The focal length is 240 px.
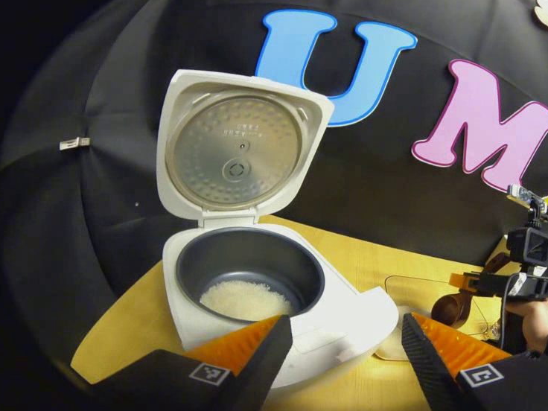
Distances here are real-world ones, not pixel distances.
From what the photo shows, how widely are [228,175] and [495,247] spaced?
0.836m

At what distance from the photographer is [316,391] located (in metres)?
0.245

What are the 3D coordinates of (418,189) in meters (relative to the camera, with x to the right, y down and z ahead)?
(0.356, -0.050, 0.517)

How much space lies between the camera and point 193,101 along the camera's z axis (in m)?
0.263

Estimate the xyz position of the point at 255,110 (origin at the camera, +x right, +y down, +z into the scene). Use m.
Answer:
(-0.033, -0.144, 0.304)

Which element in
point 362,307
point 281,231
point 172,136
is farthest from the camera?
point 281,231

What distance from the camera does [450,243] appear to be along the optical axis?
0.580 meters

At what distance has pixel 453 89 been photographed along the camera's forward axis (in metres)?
0.344

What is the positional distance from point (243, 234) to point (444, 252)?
63.4 cm

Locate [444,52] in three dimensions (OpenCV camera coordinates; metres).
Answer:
(0.314, -0.382, 0.305)

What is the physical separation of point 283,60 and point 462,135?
0.447 m

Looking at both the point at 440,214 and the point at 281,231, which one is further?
the point at 440,214

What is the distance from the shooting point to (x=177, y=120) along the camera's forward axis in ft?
0.889

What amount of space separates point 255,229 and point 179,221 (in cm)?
50.5

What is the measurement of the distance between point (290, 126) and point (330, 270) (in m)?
0.252

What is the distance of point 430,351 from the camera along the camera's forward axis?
2.88 inches

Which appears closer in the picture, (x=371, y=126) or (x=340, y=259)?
(x=371, y=126)

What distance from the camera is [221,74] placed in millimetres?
251

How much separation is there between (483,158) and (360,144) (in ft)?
1.028

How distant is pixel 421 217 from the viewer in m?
0.564

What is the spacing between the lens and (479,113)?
343 millimetres

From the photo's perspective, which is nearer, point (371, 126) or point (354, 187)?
point (371, 126)

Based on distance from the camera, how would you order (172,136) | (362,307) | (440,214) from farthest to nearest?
(440,214)
(172,136)
(362,307)
